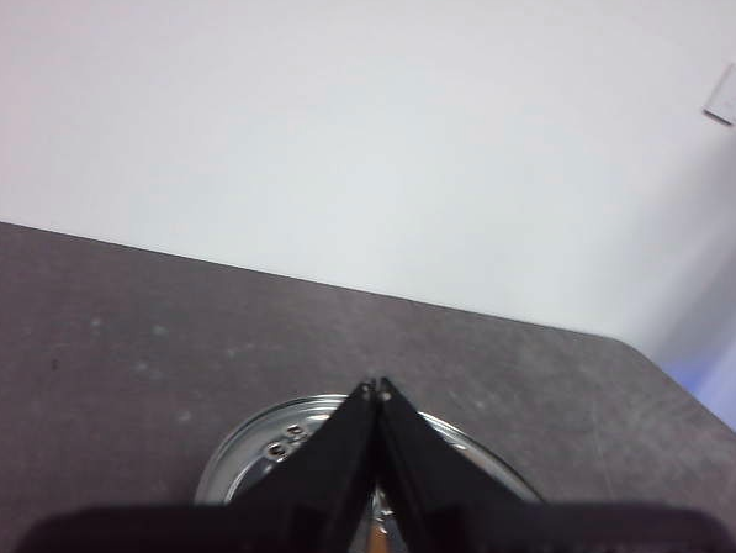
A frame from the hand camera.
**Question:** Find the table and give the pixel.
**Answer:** (121, 333)

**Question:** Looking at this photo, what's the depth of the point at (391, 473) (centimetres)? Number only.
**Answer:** 9.8

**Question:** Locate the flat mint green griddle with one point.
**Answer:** flat mint green griddle not found

